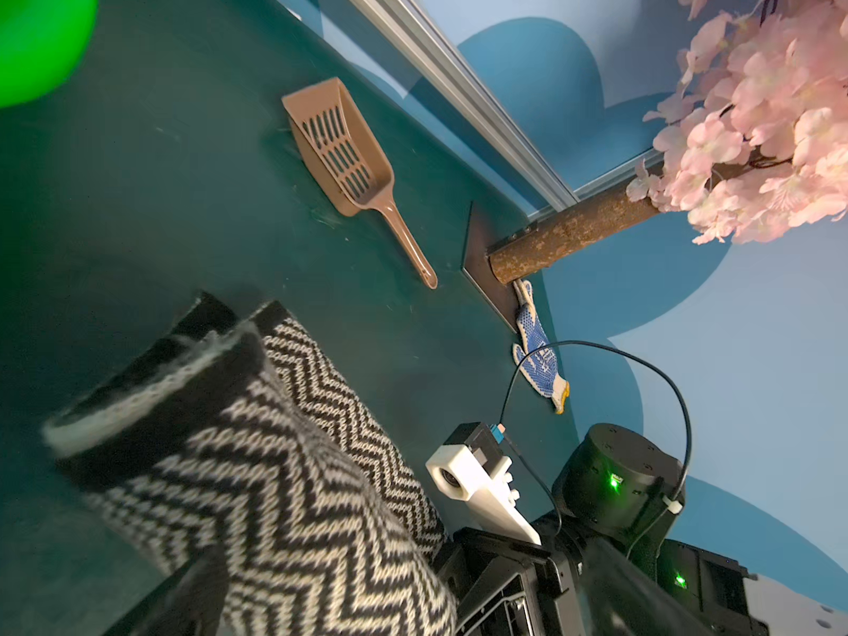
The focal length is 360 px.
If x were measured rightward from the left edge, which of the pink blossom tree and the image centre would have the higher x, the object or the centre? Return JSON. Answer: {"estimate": "the object"}
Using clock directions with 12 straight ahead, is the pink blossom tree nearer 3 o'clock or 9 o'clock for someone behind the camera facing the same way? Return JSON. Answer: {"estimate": "3 o'clock"}
